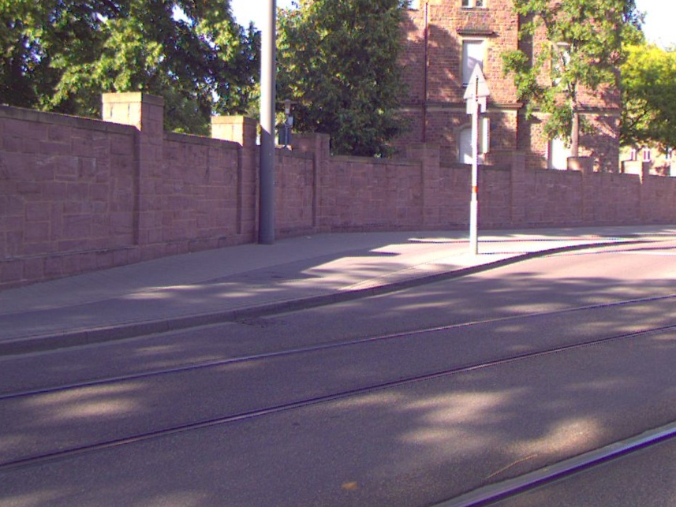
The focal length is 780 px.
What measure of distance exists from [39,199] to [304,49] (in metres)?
16.7

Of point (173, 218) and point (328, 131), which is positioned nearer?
point (173, 218)

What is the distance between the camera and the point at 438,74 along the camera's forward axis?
4330 cm

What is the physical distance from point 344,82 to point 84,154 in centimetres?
1627

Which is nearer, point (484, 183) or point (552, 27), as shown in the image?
point (484, 183)

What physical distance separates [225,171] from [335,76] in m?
11.0

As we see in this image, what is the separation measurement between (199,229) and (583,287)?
7087mm

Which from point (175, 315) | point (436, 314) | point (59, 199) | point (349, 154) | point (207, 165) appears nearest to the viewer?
point (175, 315)

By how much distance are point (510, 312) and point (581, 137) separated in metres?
38.0

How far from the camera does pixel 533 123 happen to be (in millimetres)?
44924

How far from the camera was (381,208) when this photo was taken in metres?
23.4

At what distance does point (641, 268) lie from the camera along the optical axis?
49.1 ft

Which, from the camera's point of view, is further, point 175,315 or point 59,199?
point 59,199

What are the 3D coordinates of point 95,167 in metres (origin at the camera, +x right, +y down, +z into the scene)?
(-3.74, -1.26, 11.59)

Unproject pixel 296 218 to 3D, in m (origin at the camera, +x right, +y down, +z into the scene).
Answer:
(-1.10, -0.88, 20.14)

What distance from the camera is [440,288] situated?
459 inches

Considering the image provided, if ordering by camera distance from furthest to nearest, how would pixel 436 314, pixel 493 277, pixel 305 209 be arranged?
pixel 305 209 > pixel 493 277 > pixel 436 314

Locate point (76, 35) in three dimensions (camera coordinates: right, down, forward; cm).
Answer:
(-1132, -907, 3229)

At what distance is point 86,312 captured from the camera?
817 centimetres

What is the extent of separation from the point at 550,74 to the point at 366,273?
1429 inches

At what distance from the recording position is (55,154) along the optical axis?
10.7 m

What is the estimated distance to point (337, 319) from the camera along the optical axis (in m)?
8.94

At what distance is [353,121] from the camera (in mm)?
24973
